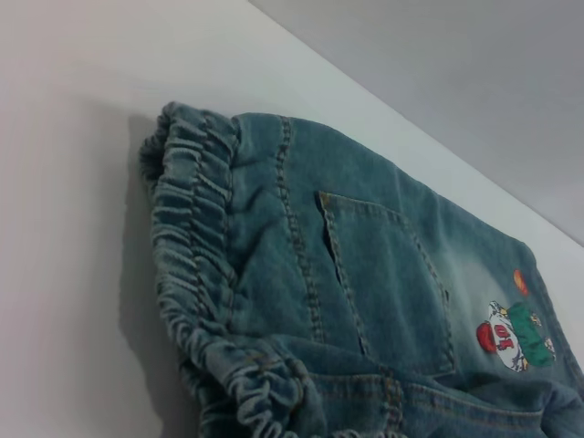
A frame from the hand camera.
1. Tell me: pixel x=501, y=152 or the waist at x=196, y=265, which is nearer the camera?
waist at x=196, y=265
2. Would pixel x=295, y=280 be more than 0.5 metres from the camera in this shot? Reply YES or NO.
NO
3. Depth check: is pixel x=271, y=221 in front of pixel x=371, y=188 from the camera's point of view? Reply YES or NO.
YES
4. Is pixel x=227, y=205 or is pixel x=170, y=414 the farther one from the camera?
pixel x=227, y=205
5. Camera-to-pixel x=106, y=240 range in m? Leave out the unit.
0.243
6. For the log: distance between the waist at x=196, y=265 and pixel x=271, y=221 in m? Leave out the unit.
0.067
7. Please give distance of pixel x=170, y=414 from pixel x=106, y=240. (in m) Leave out the unit.
0.079
8. What's the 3D distance pixel x=295, y=280 to pixel x=227, y=205 in m? Leave out the unit.
0.055
